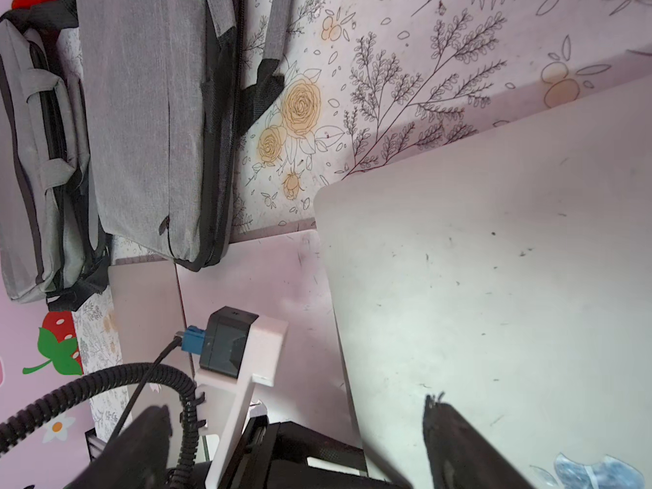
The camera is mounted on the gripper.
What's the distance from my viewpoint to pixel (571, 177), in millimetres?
161 millimetres
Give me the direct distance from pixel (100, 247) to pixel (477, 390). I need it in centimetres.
52.0 centimetres
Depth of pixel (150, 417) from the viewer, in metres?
0.081 metres
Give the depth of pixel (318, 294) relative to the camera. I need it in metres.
0.248 metres
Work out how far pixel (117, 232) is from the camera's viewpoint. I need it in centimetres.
40.8 centimetres
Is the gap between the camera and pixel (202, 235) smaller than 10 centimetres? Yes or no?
No
